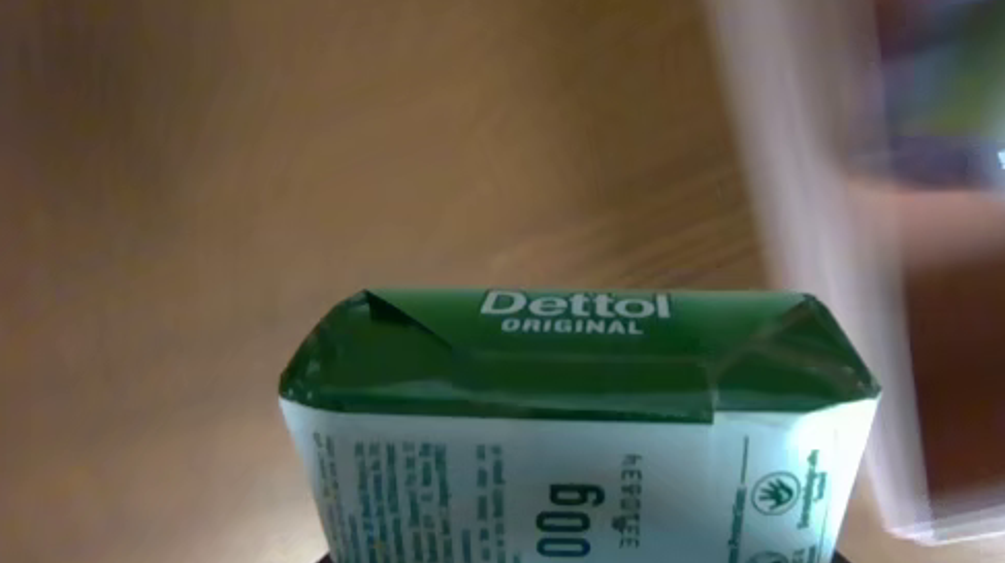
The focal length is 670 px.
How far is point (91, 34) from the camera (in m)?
0.23
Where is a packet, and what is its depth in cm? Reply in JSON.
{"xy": [580, 450], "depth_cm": 5.8}
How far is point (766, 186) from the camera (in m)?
0.24
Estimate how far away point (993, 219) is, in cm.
23.8
